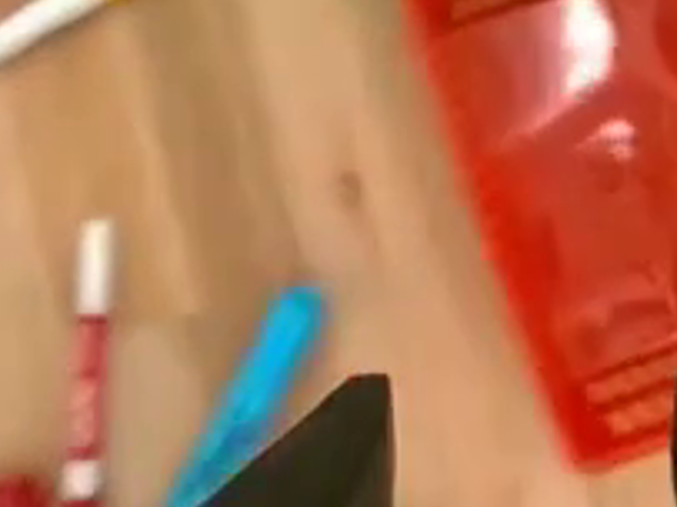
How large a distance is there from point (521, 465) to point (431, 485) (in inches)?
1.23

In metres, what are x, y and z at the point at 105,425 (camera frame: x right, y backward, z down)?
(-0.076, -0.367, 0.057)

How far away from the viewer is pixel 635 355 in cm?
35.5

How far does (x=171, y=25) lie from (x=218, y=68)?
21mm

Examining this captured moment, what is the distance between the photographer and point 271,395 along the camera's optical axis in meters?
0.350

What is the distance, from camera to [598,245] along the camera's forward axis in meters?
0.355

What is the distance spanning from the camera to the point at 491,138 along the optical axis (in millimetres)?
353

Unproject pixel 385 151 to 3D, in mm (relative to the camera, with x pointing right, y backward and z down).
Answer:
(16, -358, -34)

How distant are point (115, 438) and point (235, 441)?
1.71 inches

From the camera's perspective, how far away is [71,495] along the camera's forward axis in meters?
0.360

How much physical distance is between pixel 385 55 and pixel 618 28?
0.254ft

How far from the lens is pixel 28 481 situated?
369mm

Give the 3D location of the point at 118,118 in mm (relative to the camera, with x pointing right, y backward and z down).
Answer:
(-71, -361, -45)

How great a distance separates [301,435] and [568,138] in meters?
0.278

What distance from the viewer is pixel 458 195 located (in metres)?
0.358

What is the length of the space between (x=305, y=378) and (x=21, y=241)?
0.104 metres

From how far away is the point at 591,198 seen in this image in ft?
1.160

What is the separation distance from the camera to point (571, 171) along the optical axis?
13.89 inches
